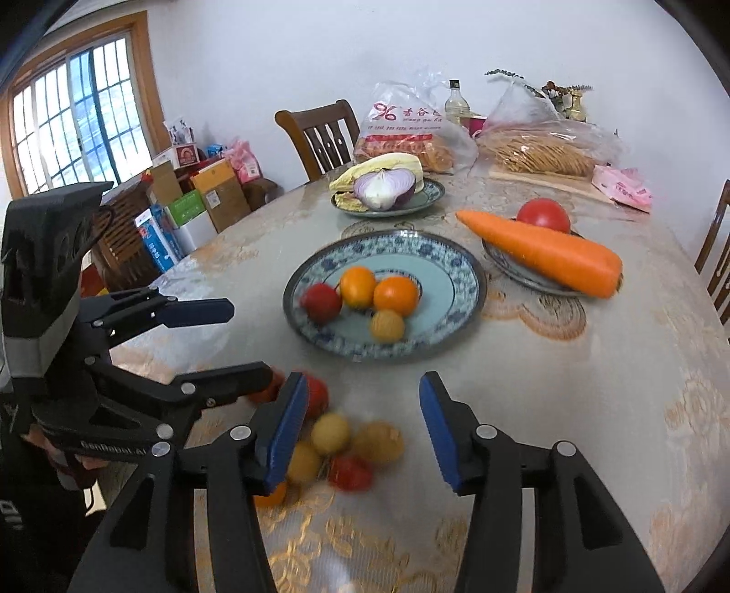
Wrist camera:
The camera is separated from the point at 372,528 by 5in.
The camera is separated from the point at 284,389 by 4in.
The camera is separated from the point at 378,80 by 37in.
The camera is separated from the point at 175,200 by 54in.
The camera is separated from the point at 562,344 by 7in.
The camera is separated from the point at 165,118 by 51in.
